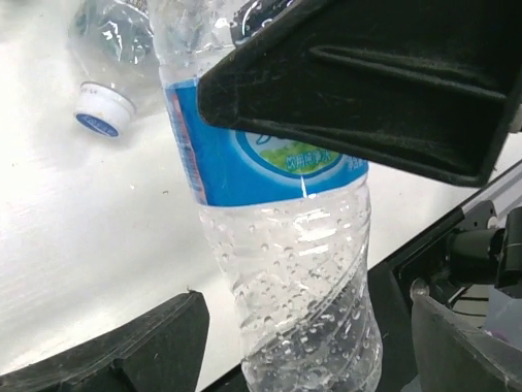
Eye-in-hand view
How far is the blue-and-white label at (x=250, y=169) from me, looking through this camera in cm? Just the number. 13.3
Verify: TCP axis passes within 2.7 centimetres of the blue-and-white label at (x=250, y=169). Answer yes or no. no
How far laterally do the gripper fingers have to travel to be aligned with the bottle at (x=281, y=190) in cm? Just the number. Positive means right. -0.8
I need the approach-axis distance from the fingertips to the bottle at (x=281, y=190). (Unit: cm) Just the number. 2.0
